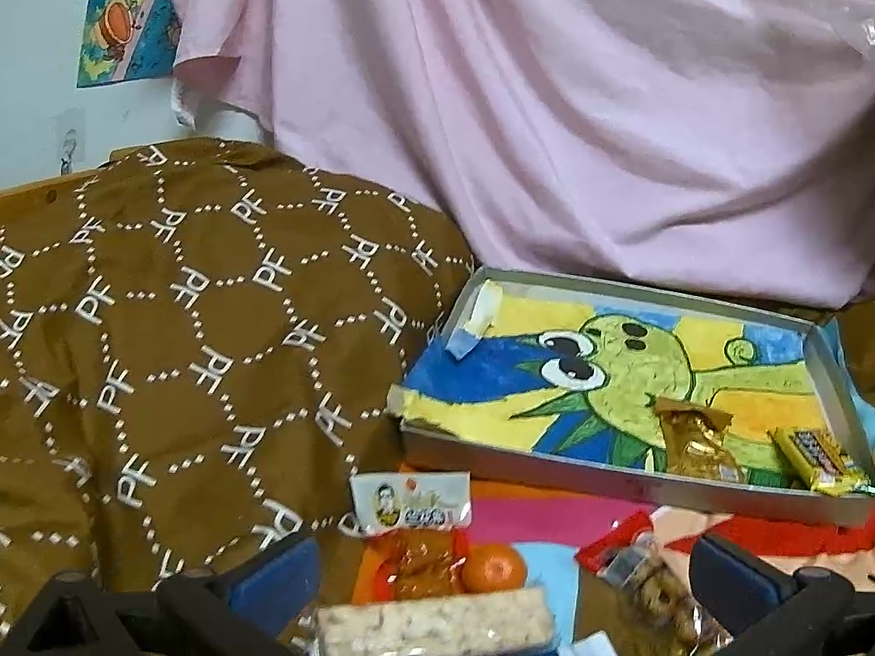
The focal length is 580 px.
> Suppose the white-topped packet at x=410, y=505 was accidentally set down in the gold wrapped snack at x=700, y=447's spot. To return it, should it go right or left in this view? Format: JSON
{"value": "left"}
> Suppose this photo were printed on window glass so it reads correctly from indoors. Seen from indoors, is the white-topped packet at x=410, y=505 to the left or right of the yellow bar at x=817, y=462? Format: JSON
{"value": "left"}
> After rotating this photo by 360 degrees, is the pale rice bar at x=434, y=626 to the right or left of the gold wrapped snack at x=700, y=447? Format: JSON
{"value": "left"}
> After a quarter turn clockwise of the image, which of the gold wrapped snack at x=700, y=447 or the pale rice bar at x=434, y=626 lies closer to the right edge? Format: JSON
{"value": "the gold wrapped snack"}
